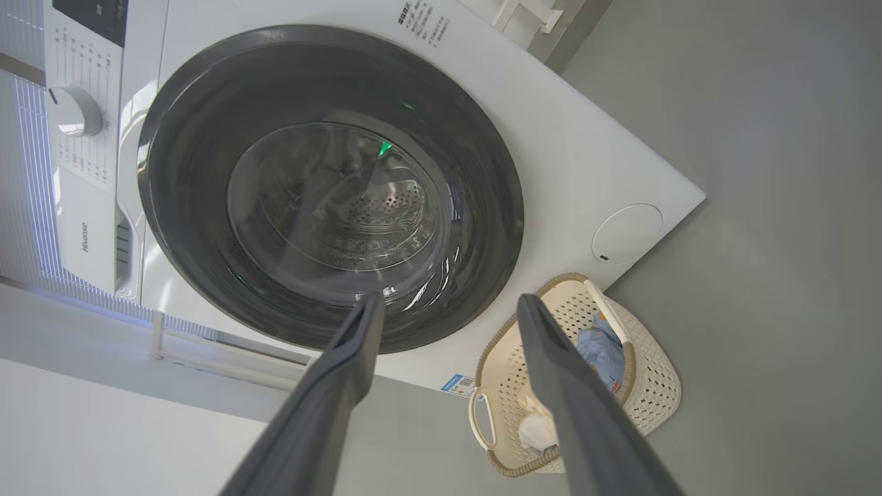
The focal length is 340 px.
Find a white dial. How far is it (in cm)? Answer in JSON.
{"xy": [72, 111], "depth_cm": 33.0}
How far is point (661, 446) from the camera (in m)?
0.425
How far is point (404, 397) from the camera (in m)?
1.093
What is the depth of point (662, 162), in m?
0.439
